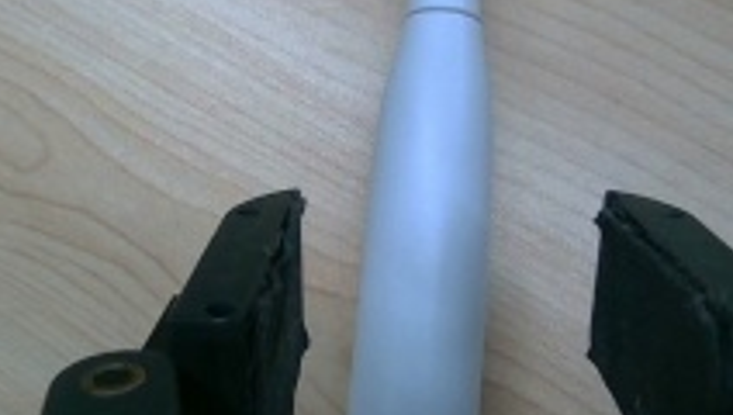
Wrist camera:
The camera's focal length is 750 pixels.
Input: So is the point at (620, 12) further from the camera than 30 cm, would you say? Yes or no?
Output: No.
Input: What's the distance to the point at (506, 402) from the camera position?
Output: Approximately 15.4 cm.
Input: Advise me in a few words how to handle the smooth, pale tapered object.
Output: Grip firmly across its sides to avoid slipping.
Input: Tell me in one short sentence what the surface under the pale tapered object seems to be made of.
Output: It seems to be made of wood or a wood-look laminate.
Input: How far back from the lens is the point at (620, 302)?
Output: Approximately 9.3 cm.
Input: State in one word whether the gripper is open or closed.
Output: Open
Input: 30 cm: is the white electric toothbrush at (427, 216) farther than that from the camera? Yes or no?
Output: No.
